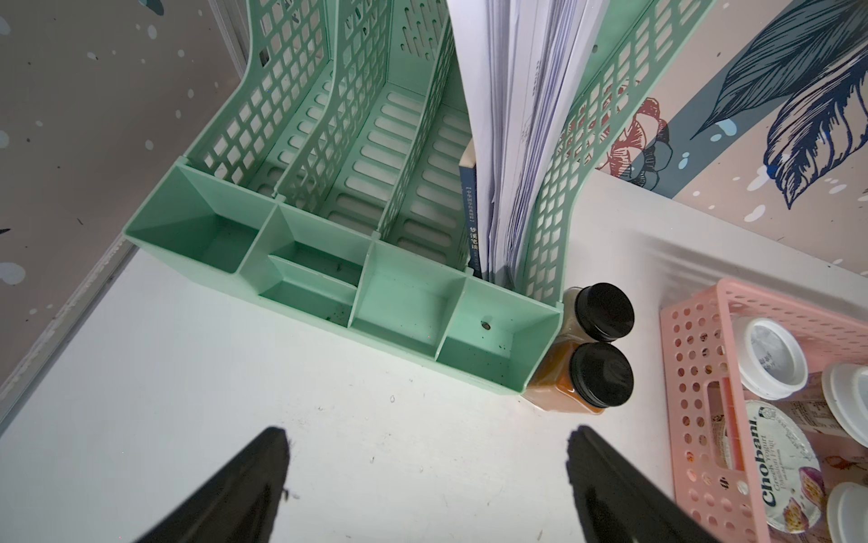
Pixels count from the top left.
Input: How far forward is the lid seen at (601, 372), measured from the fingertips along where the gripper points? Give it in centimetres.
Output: About 10.1 centimeters along the axis.
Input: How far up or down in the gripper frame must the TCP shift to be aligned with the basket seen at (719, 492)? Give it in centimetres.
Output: 19.0 centimeters down in the tool frame.
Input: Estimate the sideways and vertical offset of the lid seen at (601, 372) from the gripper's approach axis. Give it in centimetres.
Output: It's 12.4 centimeters to the right and 7.5 centimeters down.
